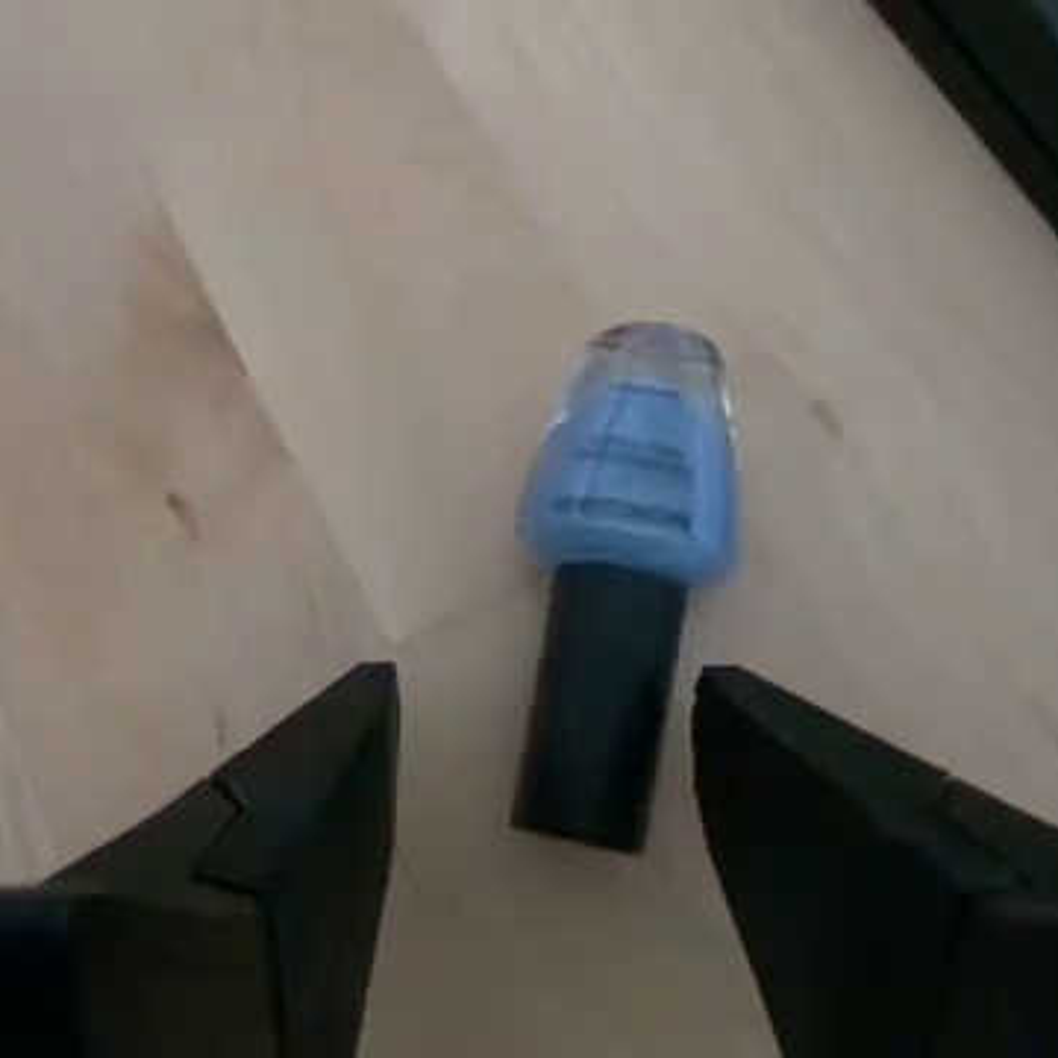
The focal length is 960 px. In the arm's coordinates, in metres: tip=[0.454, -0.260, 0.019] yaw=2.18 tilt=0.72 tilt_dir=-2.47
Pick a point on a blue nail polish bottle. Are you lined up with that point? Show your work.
Blue nail polish bottle: at (621, 601)
Spot straight below the gripper: (543, 695)
Gap right in the picture ≈ 0.009 m
Gap up in the picture ≈ 0.009 m
Picture right, in the arm's axes = (cos(yaw), sin(yaw)) = (cos(2.18), sin(2.18)) = (-0.572, 0.820)
Picture up, in the arm's axes = (-sin(yaw), cos(yaw)) = (-0.820, -0.572)
Move = gap right × picture right + gap up × picture up = 0.009 × (-0.572, 0.820) + 0.009 × (-0.820, -0.572) = (-0.013, 0.002) m
New position = tip + move = (0.454, -0.260) + (-0.013, 0.002) = (0.441, -0.258) m
Distance to move = √((-0.013)² + 0.002²) = 0.013 m
Lined up (within 0.02 m)? 0.013 < 0.02, so yes
